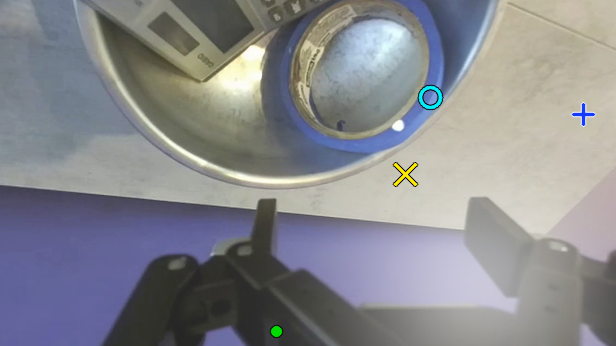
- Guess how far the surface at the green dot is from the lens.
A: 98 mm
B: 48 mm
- A
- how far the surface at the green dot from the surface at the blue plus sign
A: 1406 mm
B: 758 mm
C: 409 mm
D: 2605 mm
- C
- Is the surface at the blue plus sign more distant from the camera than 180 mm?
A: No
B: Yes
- B
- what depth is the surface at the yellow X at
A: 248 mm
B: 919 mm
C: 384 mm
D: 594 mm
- C
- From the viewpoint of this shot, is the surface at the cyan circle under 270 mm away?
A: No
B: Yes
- B
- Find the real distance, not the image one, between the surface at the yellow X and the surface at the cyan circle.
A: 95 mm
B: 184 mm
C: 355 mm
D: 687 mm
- B
